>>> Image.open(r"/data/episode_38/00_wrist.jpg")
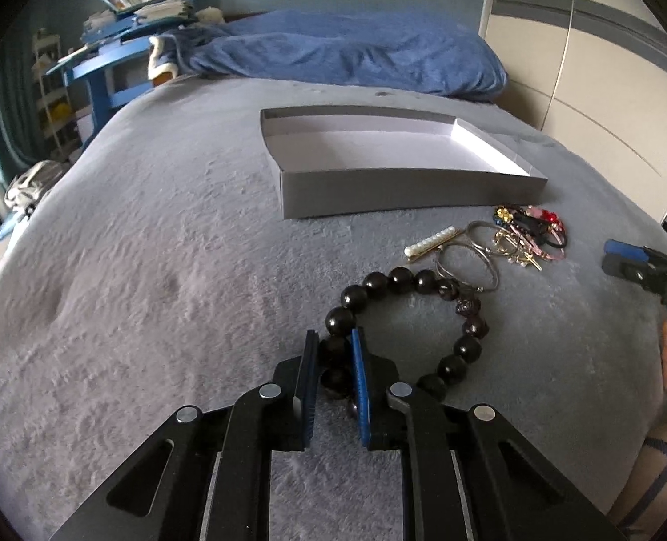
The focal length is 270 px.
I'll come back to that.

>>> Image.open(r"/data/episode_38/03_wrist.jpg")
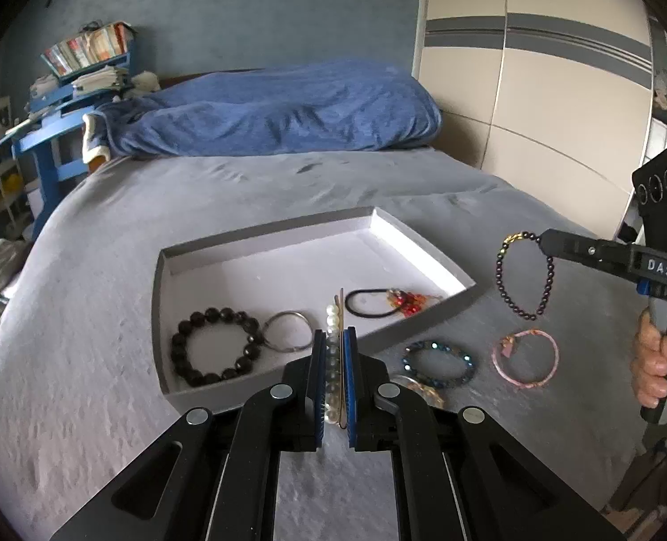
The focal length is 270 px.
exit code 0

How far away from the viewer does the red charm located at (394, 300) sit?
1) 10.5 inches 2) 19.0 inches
1)
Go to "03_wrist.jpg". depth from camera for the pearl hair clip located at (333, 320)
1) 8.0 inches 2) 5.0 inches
2)
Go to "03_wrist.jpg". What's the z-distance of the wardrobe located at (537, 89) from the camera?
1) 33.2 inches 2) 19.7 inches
1)
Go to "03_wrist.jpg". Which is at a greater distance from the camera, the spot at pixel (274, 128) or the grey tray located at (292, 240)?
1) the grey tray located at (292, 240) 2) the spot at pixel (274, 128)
2)
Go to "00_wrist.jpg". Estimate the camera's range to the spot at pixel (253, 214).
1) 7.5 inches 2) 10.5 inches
1)
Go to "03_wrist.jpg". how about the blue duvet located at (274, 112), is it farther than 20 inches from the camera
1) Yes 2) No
1)
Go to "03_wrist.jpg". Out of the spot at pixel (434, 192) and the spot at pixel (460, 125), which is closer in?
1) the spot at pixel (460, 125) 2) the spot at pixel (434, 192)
2)
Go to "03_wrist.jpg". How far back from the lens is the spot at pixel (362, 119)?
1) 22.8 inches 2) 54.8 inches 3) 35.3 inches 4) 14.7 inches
3)
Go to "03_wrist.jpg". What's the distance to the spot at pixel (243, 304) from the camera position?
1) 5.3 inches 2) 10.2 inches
2)
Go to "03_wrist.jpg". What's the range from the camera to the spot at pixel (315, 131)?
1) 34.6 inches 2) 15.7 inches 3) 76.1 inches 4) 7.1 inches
1)
